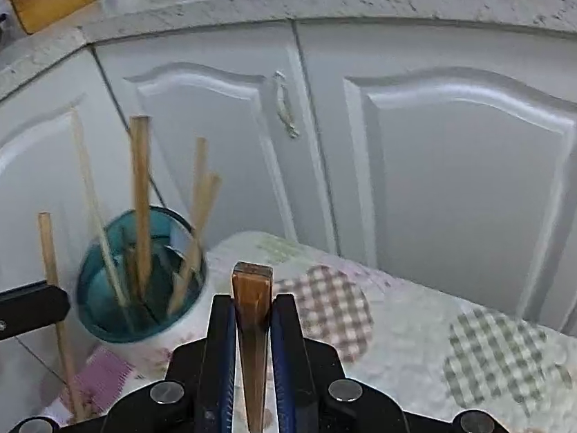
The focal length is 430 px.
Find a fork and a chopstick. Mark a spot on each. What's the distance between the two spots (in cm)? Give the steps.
Fork: pixel (257, 326), depth ≈ 11.9 cm
Chopstick: pixel (137, 126), depth ≈ 35.0 cm
Offset in the image plane ≈ 13.6 cm
Depth offset = 35.0 − 11.9 = 23.1 cm
Total distance = √(offset in the image plane² + depth offset²) = √(13.6² + 23.1²) = 26.8 cm
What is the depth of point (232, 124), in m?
0.70
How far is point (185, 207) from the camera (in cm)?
97.3
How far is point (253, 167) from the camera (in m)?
0.74
